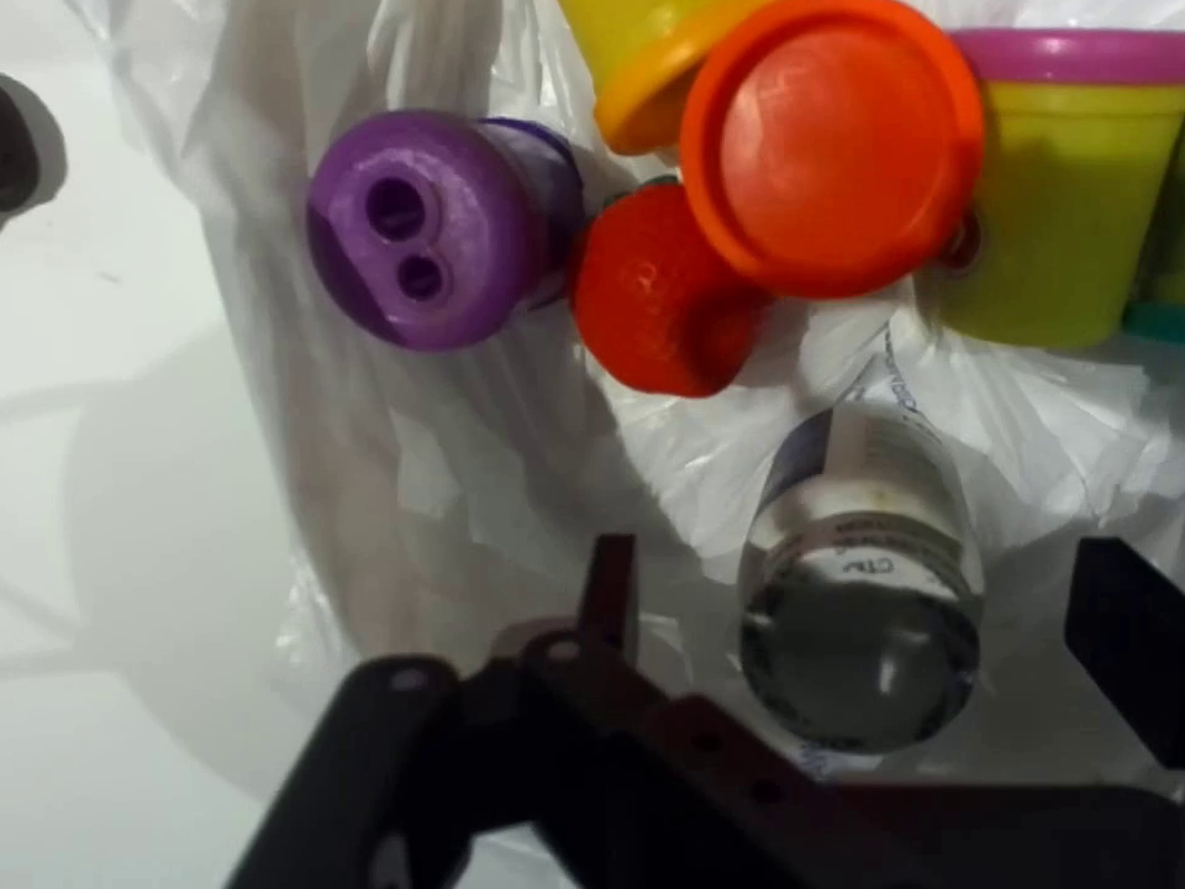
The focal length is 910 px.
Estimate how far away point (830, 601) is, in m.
0.149
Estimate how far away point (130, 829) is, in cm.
32.2
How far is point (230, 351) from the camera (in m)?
0.253
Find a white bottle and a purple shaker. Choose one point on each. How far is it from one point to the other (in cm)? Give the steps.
White bottle: pixel (863, 563), depth ~ 14.7 cm
Purple shaker: pixel (446, 214), depth ~ 16.7 cm
Offset across the image ~ 9.6 cm
Depth offset = 16.7 - 14.7 = 2.0 cm
Total distance = sqrt(offset across the image**2 + depth offset**2) = sqrt(9.6**2 + 2.0**2) = 9.8 cm
